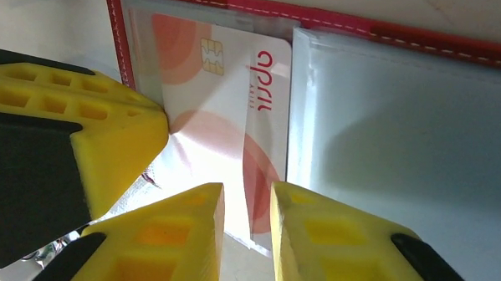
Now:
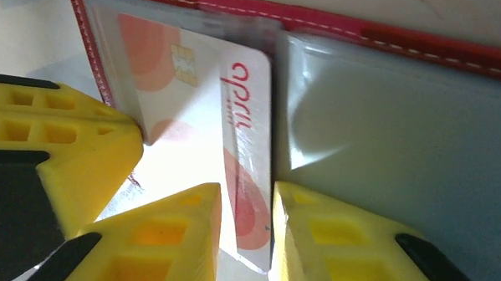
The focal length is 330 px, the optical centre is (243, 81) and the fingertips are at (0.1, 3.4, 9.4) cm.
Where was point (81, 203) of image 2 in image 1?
[108, 177]
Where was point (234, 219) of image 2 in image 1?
[248, 204]
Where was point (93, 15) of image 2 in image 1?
[128, 16]
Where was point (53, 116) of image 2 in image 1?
[88, 96]
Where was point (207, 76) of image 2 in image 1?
[234, 65]
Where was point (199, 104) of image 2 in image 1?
[223, 93]
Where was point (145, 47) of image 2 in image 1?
[176, 44]
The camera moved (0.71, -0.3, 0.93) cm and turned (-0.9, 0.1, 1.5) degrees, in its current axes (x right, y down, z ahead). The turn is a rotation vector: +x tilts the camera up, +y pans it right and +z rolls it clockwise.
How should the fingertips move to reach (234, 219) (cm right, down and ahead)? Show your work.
Match in image 1: (248, 204)
Lens distortion: small
With the camera's turn undone = (248, 204) rotated by (0.9, -0.1, -1.5) degrees = (251, 198)
Disparity in y = 198 - 219 = -21 px
Pixels from centre = 198 - 81 = 117 px
Depth = (focal length × move down - pixels from centre × move ahead) / disparity = (330 × (-0.3) - 117 × 0.93) / (-21) = (-99 - 108.81) / (-21) = -207.81 / (-21) = 9.9 cm
Right of the camera = (x - centre x) × depth / focal length = (234 - 243) × 9.9 / 330 = -0.3 cm
Down from the camera = (y - centre y) × depth / focal length = (219 - 81) × 9.9 / 330 = 4.1 cm
From the fingertips = (right, down, depth) - fingertips = (-0.3, 4.1, 9.9) - (0.1, 3.4, 9.4) = (-0.4, 0.7, 0.5) cm
Between the fingers? yes
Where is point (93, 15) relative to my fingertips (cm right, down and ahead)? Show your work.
Match in image 1: (128, 16)
Lens distortion: small
With the camera's turn undone = (128, 16) rotated by (0.9, -0.1, -1.5) degrees = (125, 14)
Disparity in x = 125 - 93 = 32 px
Pixels from centre = 125 - 243 = -118 px
Depth = (focal length × move right - pixels from centre × move ahead) / disparity = (330 × 0.71 - (-118) × 0.93) / 32 = (234.3 - (-109.74)) / 32 = 344.04 / 32 = 10.8 cm
Right of the camera = (x - centre x) × depth / focal length = (93 - 243) × 10.8 / 330 = -4.9 cm
Down from the camera = (y - centre y) × depth / focal length = (15 - 81) × 10.8 / 330 = -2.2 cm
From the fingertips = (right, down, depth) - fingertips = (-4.9, -2.2, 10.8) - (0.1, 3.4, 9.4) = (-5.0, -5.6, 1.4) cm
Between the fingers? no
